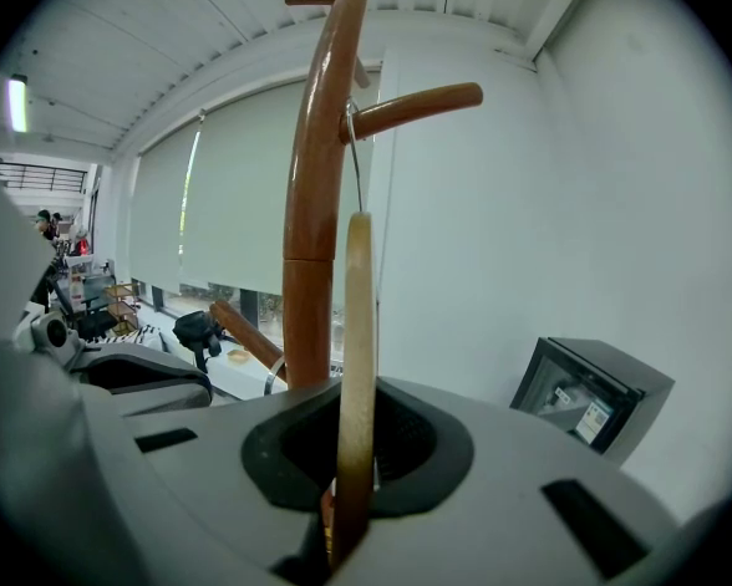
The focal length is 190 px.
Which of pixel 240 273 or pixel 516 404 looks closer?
pixel 516 404

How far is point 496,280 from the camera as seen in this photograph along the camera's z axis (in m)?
0.78

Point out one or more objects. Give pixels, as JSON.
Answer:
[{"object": "peg", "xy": [413, 101]}]

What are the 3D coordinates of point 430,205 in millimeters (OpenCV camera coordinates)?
(294, -395, 785)

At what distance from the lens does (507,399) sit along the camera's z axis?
0.86 m

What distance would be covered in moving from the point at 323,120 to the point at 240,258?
4.856 feet

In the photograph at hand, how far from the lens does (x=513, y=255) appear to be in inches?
29.47

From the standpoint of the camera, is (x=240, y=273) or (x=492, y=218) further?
(x=240, y=273)

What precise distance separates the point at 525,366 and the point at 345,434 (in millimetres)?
1196

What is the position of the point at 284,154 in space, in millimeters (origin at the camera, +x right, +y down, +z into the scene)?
(-561, -956, 1054)

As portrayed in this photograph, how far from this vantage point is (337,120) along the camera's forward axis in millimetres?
88

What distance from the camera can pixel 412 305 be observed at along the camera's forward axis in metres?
0.88

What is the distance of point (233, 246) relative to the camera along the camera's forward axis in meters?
1.24

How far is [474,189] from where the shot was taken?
0.73 metres

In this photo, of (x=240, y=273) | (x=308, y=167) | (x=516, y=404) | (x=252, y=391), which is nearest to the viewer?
(x=308, y=167)

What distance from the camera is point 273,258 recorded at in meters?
1.19

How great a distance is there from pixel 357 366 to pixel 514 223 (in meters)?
1.02

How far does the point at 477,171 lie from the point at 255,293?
1681 mm
